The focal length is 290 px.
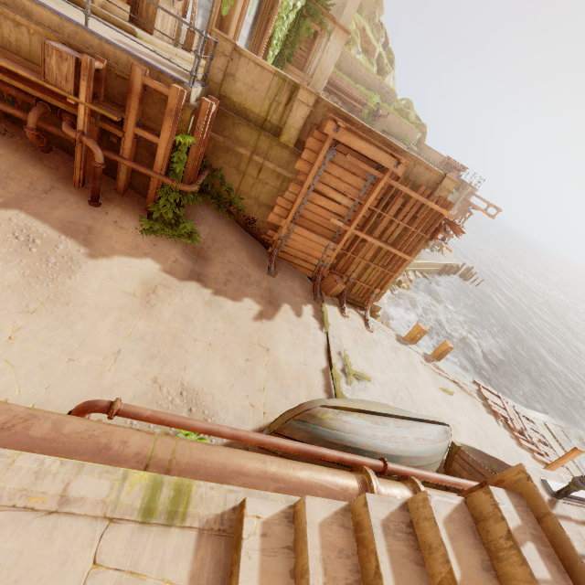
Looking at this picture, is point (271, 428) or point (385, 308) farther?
point (385, 308)

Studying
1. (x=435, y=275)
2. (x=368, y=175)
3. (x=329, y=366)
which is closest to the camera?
(x=329, y=366)

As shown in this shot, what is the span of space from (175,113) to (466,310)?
1243 inches

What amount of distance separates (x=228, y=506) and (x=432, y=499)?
70.6 inches

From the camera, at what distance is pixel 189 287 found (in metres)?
6.89

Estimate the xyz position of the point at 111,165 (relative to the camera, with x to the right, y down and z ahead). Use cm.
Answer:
(-435, -304, 702)

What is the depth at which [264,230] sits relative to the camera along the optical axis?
1016 cm

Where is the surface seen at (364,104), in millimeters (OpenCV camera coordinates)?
(5956, -15593, 24281)

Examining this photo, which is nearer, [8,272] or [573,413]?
[8,272]

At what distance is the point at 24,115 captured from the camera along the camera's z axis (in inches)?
237

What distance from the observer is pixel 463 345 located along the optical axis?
21297 mm

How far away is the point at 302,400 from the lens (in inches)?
253

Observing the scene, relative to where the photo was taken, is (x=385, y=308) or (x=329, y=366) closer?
(x=329, y=366)

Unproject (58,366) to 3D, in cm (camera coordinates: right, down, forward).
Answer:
(-353, 112, 441)

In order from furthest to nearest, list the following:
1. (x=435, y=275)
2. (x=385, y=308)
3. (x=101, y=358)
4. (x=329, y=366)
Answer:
(x=435, y=275), (x=385, y=308), (x=329, y=366), (x=101, y=358)

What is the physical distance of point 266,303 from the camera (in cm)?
809

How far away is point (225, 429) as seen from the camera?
3.98 meters

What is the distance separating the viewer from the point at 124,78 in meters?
6.04

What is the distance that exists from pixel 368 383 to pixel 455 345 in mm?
15930

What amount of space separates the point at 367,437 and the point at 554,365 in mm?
35380

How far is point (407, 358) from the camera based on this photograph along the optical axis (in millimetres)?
11383

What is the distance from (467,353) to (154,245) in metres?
22.1

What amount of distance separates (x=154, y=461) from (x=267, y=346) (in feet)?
12.7
